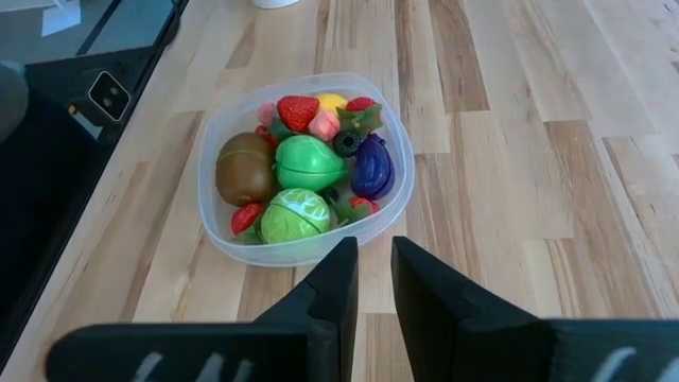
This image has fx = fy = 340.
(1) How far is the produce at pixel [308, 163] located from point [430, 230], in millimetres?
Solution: approximately 112 millimetres
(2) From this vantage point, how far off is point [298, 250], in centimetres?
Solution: approximately 25.7 centimetres
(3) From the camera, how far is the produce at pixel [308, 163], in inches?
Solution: approximately 10.8 inches
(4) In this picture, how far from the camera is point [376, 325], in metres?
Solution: approximately 0.248 metres
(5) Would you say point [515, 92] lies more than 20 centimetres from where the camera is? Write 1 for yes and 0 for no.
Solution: 1
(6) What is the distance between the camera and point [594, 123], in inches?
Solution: approximately 12.3 inches
